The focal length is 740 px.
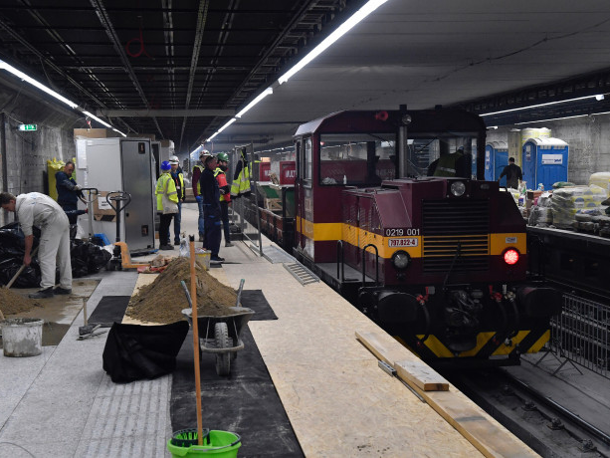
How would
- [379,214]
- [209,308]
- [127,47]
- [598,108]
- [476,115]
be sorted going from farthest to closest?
[598,108], [127,47], [476,115], [379,214], [209,308]

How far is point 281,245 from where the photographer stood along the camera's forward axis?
53.1 feet

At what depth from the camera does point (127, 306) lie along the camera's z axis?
9055 millimetres

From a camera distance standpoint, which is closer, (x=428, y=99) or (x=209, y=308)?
(x=209, y=308)

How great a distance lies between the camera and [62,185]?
583 inches

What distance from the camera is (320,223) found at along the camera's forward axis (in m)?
10.3

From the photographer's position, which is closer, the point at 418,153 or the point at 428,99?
the point at 418,153

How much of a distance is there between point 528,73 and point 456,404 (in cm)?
1506

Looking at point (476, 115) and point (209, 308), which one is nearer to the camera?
point (209, 308)

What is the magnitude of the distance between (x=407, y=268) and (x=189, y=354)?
2.67 metres

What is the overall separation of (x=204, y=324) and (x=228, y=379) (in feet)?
1.64

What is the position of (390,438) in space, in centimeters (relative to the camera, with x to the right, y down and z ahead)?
(53, 130, 459)

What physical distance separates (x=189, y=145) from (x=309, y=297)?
48.6m

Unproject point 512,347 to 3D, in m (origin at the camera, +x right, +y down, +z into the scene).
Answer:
(2.31, 1.32, 8.18)

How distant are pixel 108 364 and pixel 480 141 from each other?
585cm

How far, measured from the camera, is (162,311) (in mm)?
8242

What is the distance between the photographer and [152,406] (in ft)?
17.5

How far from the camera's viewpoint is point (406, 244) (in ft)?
26.5

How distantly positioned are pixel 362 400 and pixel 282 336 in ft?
6.98

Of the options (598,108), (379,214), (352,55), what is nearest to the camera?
(379,214)

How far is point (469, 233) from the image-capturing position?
8.24 metres

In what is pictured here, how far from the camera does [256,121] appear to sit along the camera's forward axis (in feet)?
115

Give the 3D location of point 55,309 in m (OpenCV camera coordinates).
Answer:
(-3.12, 1.00, 9.27)
